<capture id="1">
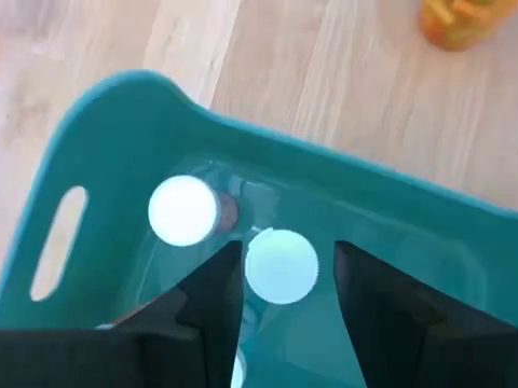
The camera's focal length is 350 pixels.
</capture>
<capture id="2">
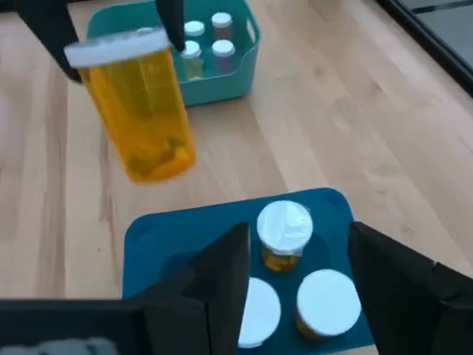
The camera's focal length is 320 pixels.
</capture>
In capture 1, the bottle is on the right.
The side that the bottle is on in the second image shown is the left.
